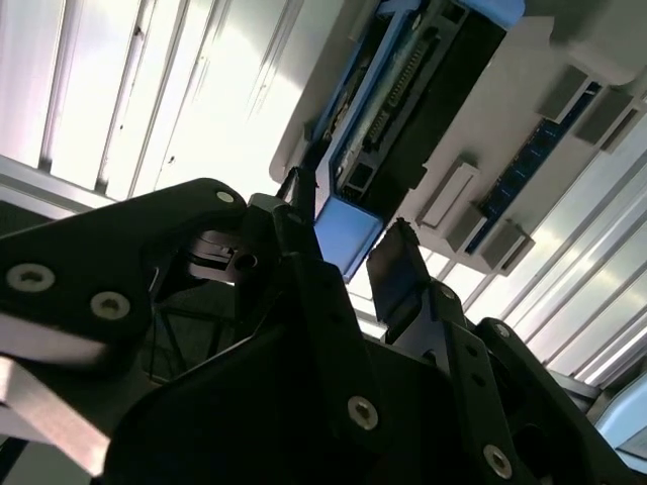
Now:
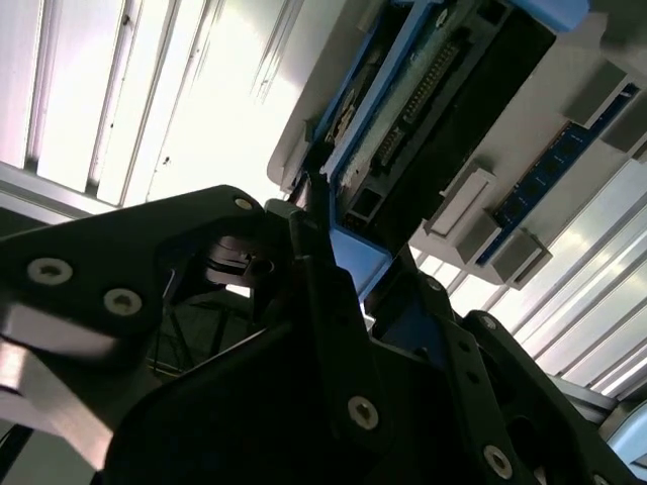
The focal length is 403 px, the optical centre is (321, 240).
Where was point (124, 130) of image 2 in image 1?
[132, 131]
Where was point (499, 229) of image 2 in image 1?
[485, 219]
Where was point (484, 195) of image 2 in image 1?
[470, 188]
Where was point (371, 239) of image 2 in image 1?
[368, 205]
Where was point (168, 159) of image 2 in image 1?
[173, 158]
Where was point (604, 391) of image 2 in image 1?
[587, 380]
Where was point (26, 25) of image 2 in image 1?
[46, 35]
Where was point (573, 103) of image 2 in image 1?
[545, 102]
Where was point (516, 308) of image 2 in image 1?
[504, 295]
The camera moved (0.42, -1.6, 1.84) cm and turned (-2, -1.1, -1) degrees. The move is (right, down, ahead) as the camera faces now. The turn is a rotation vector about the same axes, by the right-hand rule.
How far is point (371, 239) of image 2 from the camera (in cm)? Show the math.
In image 1: (368, 205)
Lens distortion: small
With the camera's turn undone = (368, 205) rotated by (2, 1.1, 1) degrees = (377, 192)
Shift in y = 192 - 239 = -47 px
Pixels from centre = 192 - 240 = -48 px
Depth = (focal length × move down - pixels from centre × move ahead) / shift = (403 × (-1.6) - (-48) × 1.84) / (-47) = (-644.8 - (-88.32)) / (-47) = -556.48 / (-47) = 11.8 cm
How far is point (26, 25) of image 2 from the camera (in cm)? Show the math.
In image 1: (46, 35)
Lens distortion: small
With the camera's turn undone = (46, 35) rotated by (2, 1.1, 1) degrees = (56, 15)
Shift in x = 56 - 26 = 30 px
Pixels from centre = 56 - 321 = -265 px
Depth = (focal length × move right - pixels from centre × move ahead) / shift = (403 × 0.42 - (-265) × 1.84) / 30 = (169.26 - (-487.6)) / 30 = 656.86 / 30 = 21.9 cm
